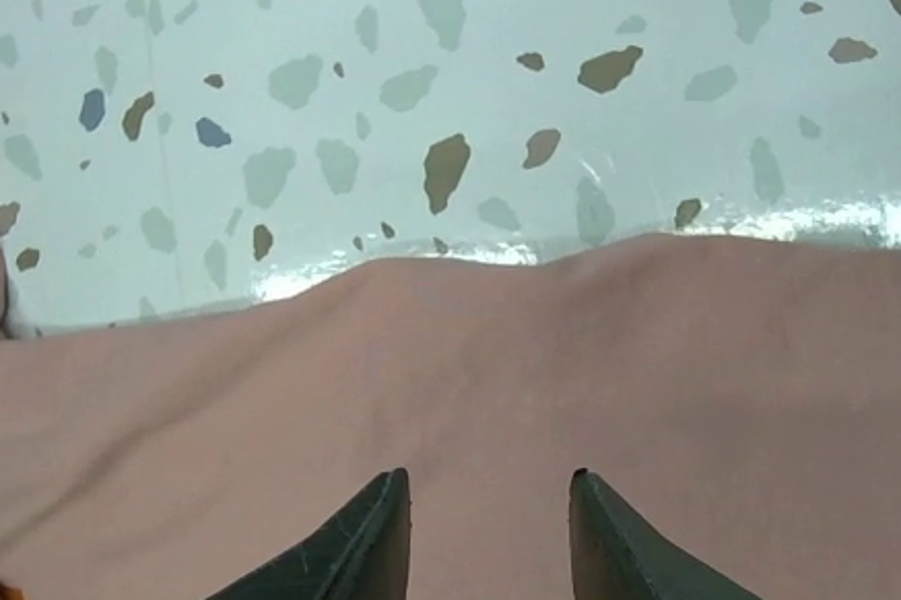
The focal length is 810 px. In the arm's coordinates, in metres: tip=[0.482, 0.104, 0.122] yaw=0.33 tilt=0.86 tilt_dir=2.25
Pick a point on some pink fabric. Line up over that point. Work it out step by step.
Pink fabric: pixel (823, 417)
Going straight down, the gripper lands at: (620, 426)
Error right in the image ≈ 0.057 m
Error up in the image ≈ 0.006 m
Image right, in the arm's axes = (cos(yaw), sin(yaw)) = (cos(0.33), sin(0.33)) = (0.946, 0.324)
Image up, in the arm's axes = (-sin(yaw), cos(yaw)) = (-0.324, 0.946)
Move = error right × image right + error up × image up = 0.057 × (0.946, 0.324) + 0.006 × (-0.324, 0.946) = (0.052, 0.024) m
New position = tip + move = (0.482, 0.104) + (0.052, 0.024) = (0.534, 0.128) m
Length of the move = √(0.052² + 0.024²) = 0.057 m
Already lined up (within 0.02 m)? 0.057 ≥ 0.02, so no
